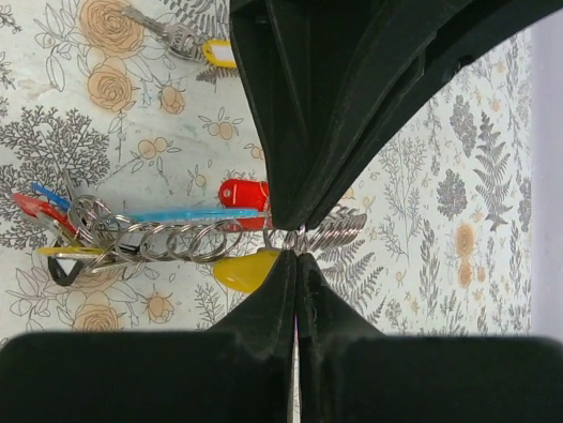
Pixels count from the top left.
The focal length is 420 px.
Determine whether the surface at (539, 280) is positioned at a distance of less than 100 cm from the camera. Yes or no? yes
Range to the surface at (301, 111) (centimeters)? around 13.4 cm
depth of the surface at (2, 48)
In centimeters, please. around 23.1 cm
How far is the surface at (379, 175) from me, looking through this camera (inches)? around 16.0 in
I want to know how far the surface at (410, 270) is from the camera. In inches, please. around 16.9 in
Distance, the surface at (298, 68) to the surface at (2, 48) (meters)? around 0.190 m
